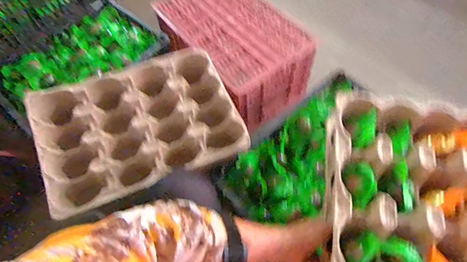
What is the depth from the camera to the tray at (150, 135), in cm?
61.7
